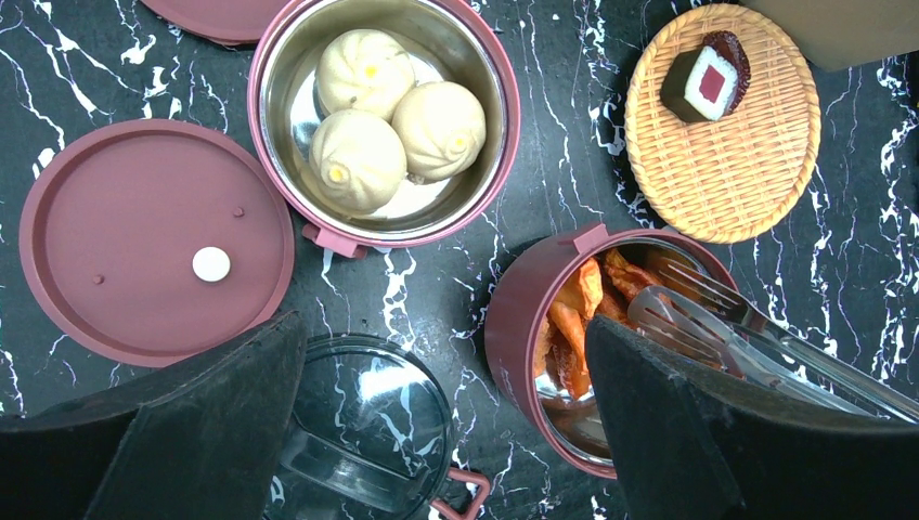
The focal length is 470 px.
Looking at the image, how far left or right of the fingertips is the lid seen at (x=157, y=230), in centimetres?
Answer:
17.4 centimetres to the left
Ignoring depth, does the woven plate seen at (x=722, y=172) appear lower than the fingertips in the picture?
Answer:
no
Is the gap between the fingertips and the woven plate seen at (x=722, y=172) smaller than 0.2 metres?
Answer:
no
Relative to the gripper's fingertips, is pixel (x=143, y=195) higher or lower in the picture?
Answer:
higher
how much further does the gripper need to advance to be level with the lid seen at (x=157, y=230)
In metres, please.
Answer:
0.112 metres
